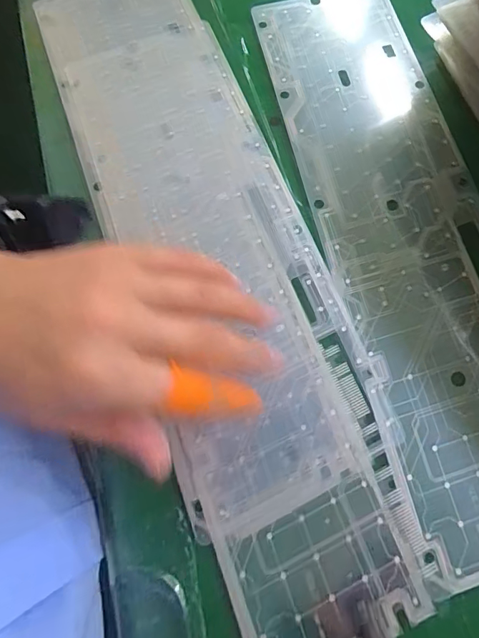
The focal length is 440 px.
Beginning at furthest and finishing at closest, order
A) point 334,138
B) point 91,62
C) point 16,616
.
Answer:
point 91,62, point 334,138, point 16,616

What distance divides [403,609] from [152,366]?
18.1 cm

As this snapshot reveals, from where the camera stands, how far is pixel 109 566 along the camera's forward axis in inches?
11.26

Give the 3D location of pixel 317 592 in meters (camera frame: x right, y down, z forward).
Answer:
(0.045, 0.135, 0.265)

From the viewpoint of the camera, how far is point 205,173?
31.0 cm

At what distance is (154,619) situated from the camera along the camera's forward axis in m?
0.279

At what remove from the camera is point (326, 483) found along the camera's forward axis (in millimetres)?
271

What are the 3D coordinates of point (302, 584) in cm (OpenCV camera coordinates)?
(3.7, 13.1, 26.7)

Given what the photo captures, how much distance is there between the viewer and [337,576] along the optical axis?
0.265 metres

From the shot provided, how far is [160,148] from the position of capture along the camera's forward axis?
31.9 centimetres

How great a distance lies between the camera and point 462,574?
9.98 inches

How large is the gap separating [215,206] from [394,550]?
228 mm

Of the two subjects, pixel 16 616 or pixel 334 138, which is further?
pixel 334 138

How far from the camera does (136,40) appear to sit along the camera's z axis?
0.337m

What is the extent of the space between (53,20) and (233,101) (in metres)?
0.175

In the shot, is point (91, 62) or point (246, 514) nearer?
point (246, 514)

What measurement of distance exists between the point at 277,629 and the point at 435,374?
0.496ft

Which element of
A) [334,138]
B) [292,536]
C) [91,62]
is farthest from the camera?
[91,62]

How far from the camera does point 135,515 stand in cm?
28.6

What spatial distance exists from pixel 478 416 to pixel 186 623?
18.7cm

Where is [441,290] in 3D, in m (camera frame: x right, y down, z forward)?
(0.132, -0.019, 0.273)

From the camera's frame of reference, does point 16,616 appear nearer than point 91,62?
Yes

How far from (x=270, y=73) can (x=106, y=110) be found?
0.129 metres
